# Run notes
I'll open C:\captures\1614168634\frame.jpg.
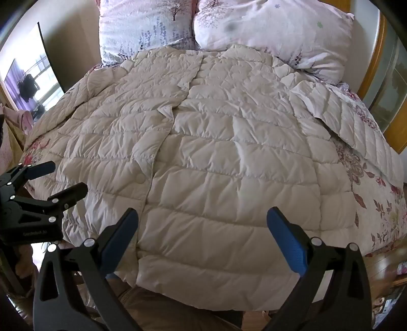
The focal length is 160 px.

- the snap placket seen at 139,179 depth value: 5.9 in
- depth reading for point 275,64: 12.8 in
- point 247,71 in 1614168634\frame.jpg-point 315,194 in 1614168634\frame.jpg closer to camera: Point 315,194 in 1614168634\frame.jpg
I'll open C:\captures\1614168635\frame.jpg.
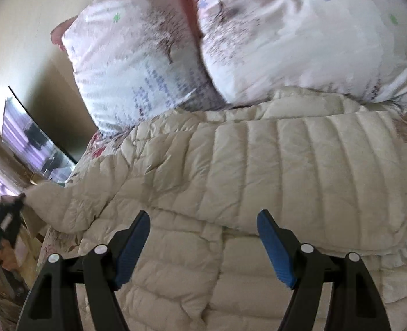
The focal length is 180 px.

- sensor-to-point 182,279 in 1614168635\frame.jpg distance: 6.5 in
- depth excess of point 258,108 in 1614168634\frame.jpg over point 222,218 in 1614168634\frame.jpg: 3.2 in
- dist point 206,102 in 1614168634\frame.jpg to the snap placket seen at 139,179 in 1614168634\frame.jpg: 5.7 in
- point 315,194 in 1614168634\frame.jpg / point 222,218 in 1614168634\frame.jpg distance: 4.1 in
